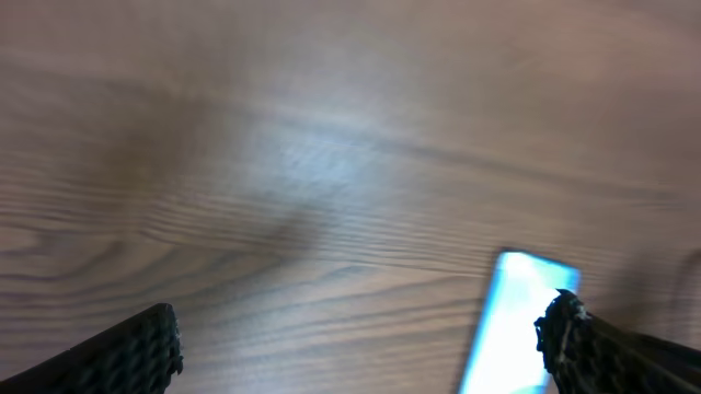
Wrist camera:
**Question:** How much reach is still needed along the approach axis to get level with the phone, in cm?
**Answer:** 12.2 centimeters

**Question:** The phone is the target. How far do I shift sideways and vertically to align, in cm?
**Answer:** 12.4 centimeters to the right and 17.6 centimeters down

